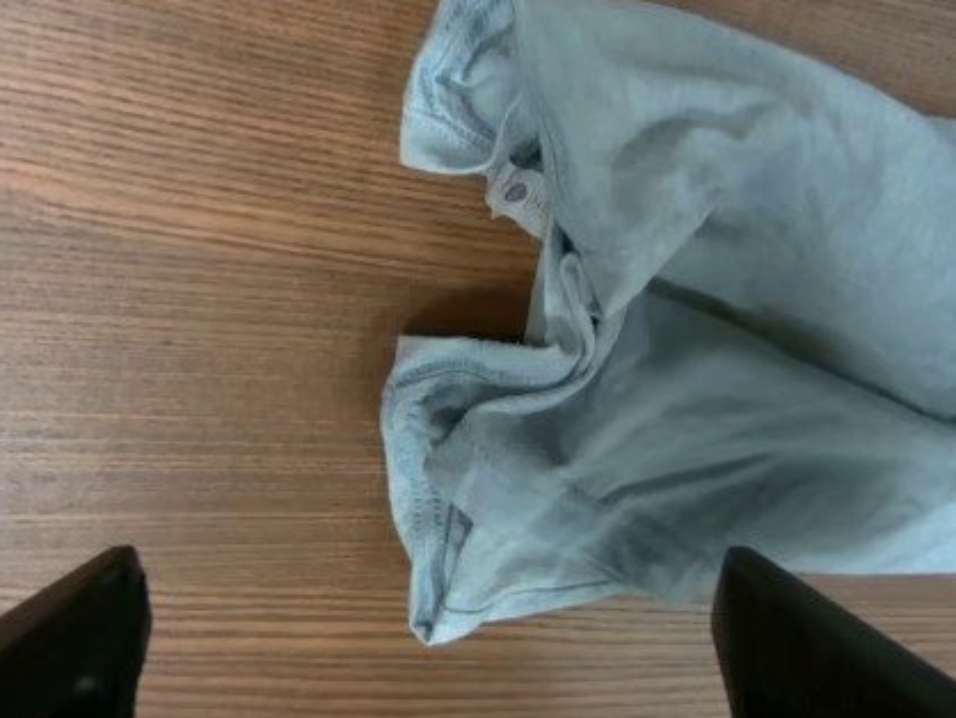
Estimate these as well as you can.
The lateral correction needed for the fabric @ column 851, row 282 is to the right.
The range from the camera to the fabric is 9.7 inches.
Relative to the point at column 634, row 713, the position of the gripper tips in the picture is higher.
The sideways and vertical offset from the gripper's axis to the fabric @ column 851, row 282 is 5.5 inches right and 1.0 inches down.
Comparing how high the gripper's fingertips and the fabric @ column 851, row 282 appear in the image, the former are lower.
